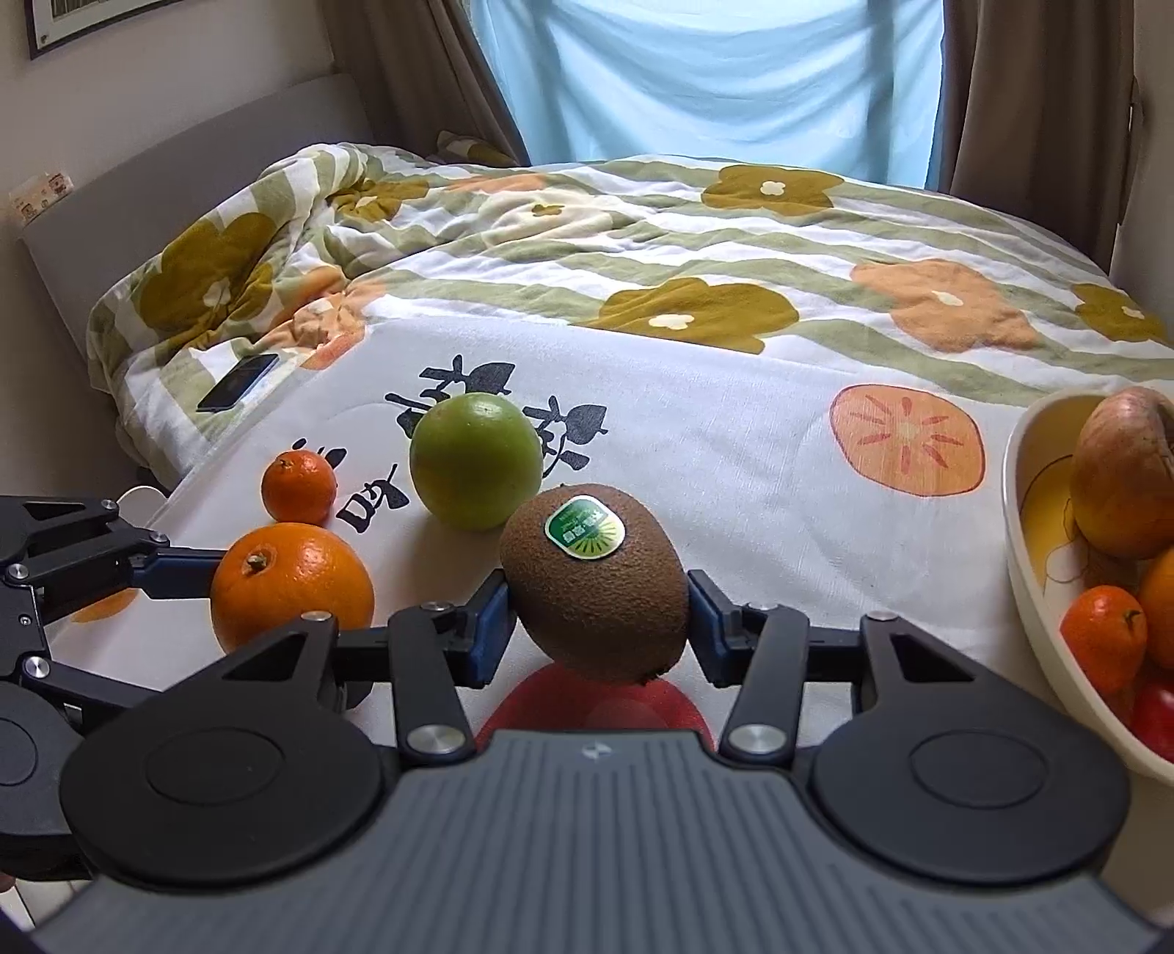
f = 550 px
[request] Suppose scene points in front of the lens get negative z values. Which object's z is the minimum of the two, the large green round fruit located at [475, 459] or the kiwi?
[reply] the large green round fruit
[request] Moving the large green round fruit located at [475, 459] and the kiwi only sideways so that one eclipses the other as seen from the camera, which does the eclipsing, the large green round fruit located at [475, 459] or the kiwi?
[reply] the kiwi
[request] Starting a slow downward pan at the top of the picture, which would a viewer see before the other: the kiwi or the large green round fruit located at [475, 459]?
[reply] the large green round fruit
